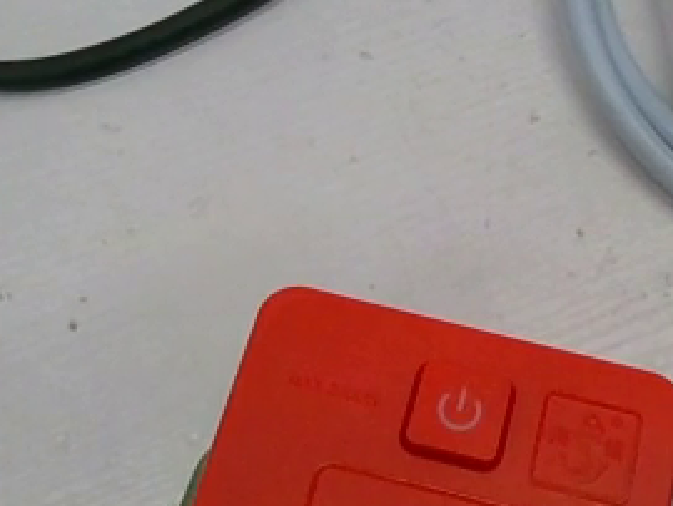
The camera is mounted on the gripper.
Query: How far away from the viewer does point <23, 103> sit? [centimeters] Tell me briefly.
Result: Somewhere near 25.4 cm.
Query: How far back from the lens is point <400, 195>? [centimeters] Tell me briefly.
Result: I'd say 23.3 cm.
Query: Camera distance of point <200, 400>? [centimeters] Tell me briefly.
Result: Looks like 22.3 cm.
Query: please estimate depth for point <644, 469>
[centimeters] Tell me briefly.
Result: 11.7 cm from the camera.
Query: what depth is point <337, 100> at
[centimeters] Tell me briefly.
Result: I'd estimate 24.3 cm.
Query: Point <208, 51> — depth? [centimeters] Tell me briefly.
Result: Close to 25.2 cm.
Query: What is the depth value of point <128, 245>? [centimeters] Tell me briefly.
Result: Its depth is about 23.8 cm.
